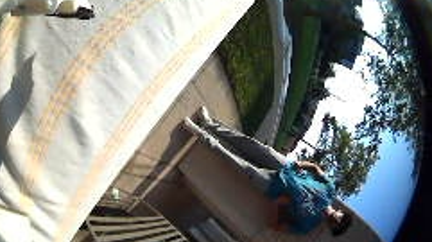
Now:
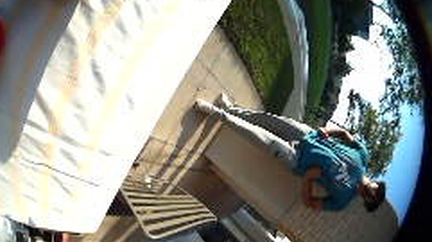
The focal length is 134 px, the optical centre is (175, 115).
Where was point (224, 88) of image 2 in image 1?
[205, 101]
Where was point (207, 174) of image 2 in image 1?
[178, 187]
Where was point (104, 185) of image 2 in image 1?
[58, 229]
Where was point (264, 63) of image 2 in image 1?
[247, 80]
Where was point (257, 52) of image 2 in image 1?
[242, 69]
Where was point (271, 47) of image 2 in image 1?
[257, 65]
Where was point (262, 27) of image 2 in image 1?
[251, 45]
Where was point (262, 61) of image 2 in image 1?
[246, 78]
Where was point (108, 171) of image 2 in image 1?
[60, 218]
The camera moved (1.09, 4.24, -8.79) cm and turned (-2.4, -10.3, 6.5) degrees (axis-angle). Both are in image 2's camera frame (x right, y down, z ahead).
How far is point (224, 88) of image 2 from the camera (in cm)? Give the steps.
In image 1: (205, 101)
Lens distortion: small
With the camera's turn undone = (205, 101) rotated by (2.4, 10.3, -6.5) degrees = (230, 89)
Parallax in x = 230 - 224 = 6 px, too small to triangulate
Depth ~ 146.7 cm
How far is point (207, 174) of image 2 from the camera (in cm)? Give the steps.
In image 1: (178, 187)
Lens distortion: too large to triangulate
Depth ~ 203.1 cm
